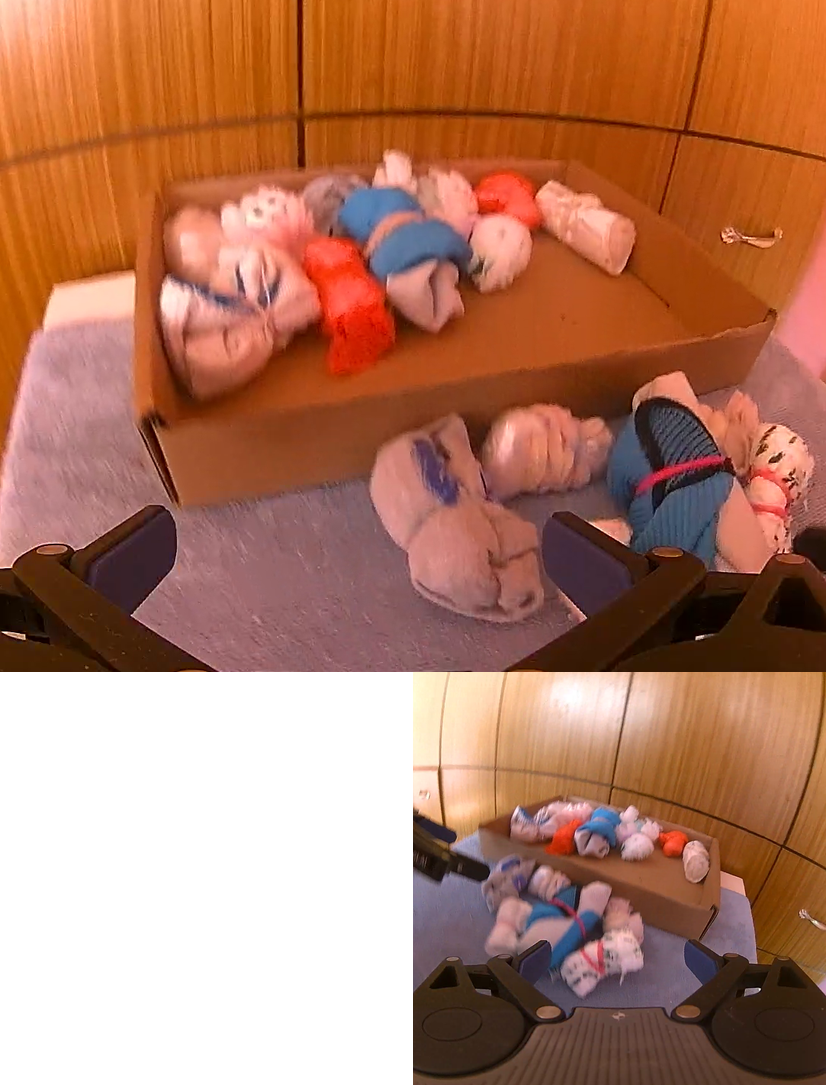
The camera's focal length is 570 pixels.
Determine whether the cardboard box at (441, 418) is positioned farther from the camera than the wooden cabinet doors at (441, 6). Write 1 for yes and 0 for no. 0
Find the real distance, not the image one, between the cardboard box at (441, 418) and the spot at pixel (71, 229). I need it in inches. 11.8
How far is the spot at pixel (389, 652) located from the wooden cabinet doors at (441, 6)? I need it in inches. 14.6
the spot at pixel (735, 400) further than 20 inches from cam
Write 1 for yes and 0 for no. 0
Tell me the distance between the spot at pixel (12, 275) and the spot at pixel (215, 665). I need it in inches. 13.2
Which lies at a shorter distance from the camera: the spot at pixel (12, 275) or the spot at pixel (389, 652)? spot at pixel (389, 652)
What's the straight distance from the spot at pixel (739, 61) over to the spot at pixel (735, 400)? I need it in inches. 15.0
what depth is the spot at pixel (71, 229) at
I need it in inches. 13.6
